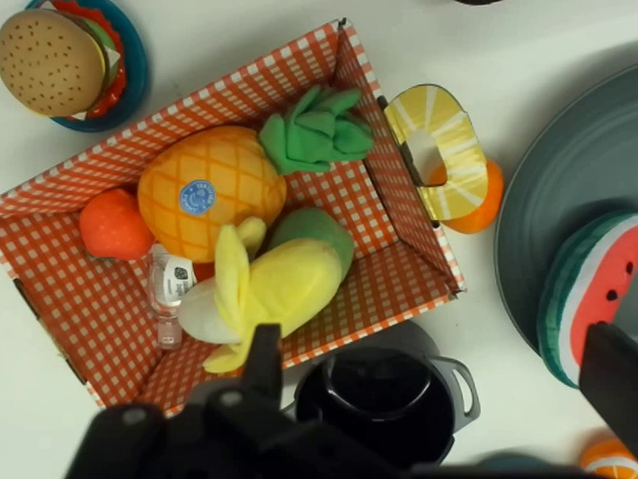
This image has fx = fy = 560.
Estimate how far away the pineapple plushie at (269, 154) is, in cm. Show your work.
Real size ≈ 15.5 cm
Edges: (150, 229), (357, 100)
Apparent size = √((357 − 150)² + (229 − 100)²) = 244 px
Depth = focal length × real size ÷ apparent size = 560 × 15.5 ÷ 244 = 35.6 cm
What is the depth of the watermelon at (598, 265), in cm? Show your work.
Real size ≈ 12.2 cm
Edges: (543, 360), (630, 211)
Apparent size = √((630 − 543)² + (360 − 211)²) = 173 px
Depth = focal length × real size ÷ apparent size = 560 × 12.2 ÷ 173 = 39.5 cm
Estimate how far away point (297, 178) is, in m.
0.423
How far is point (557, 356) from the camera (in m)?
0.402
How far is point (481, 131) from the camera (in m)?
0.412
